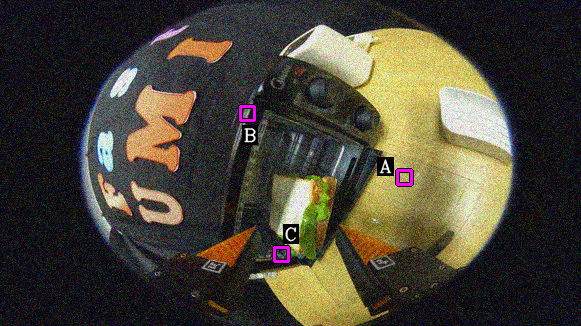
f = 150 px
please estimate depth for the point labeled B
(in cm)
10.6 centimeters
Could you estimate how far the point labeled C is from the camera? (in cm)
22.0 centimeters
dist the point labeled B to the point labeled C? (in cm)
24.9 centimeters
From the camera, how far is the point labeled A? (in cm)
16.0 centimeters
